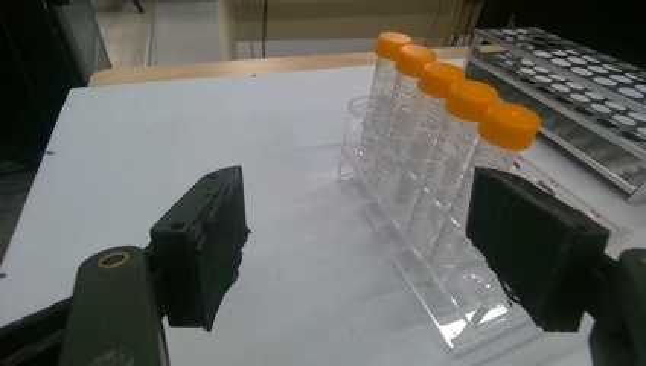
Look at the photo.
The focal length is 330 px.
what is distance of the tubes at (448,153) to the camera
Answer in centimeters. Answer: 16.5 cm
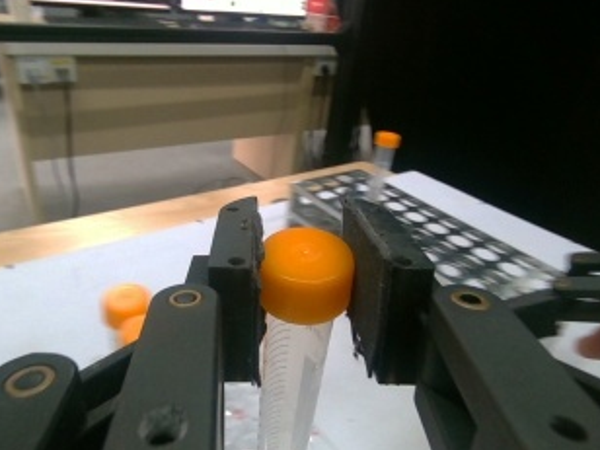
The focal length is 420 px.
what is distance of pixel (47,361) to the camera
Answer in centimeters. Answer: 5.7 cm
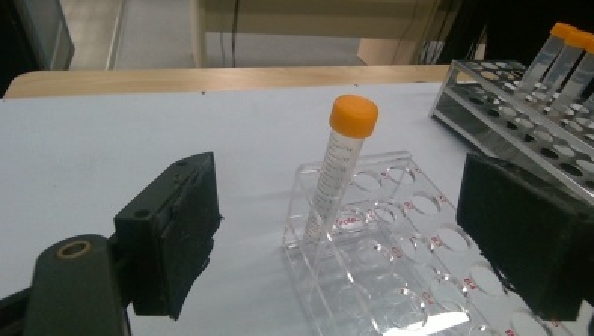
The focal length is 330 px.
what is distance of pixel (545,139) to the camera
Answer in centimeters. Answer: 29.3 cm
